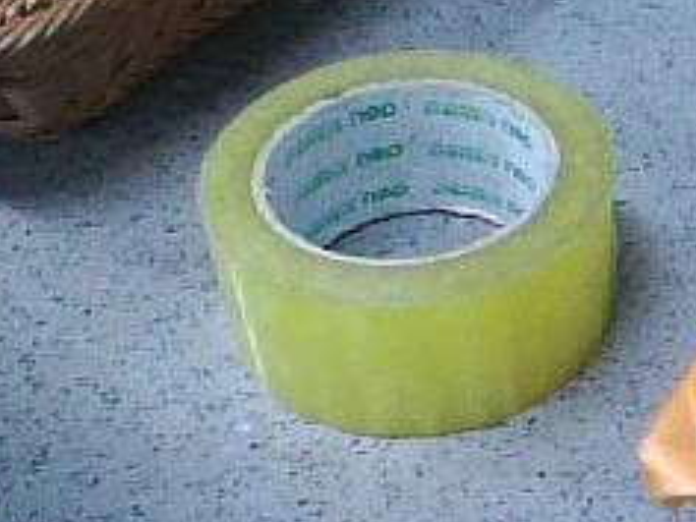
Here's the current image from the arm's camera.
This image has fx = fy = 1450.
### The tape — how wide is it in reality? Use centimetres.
10.3 centimeters

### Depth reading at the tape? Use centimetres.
35.8 centimeters

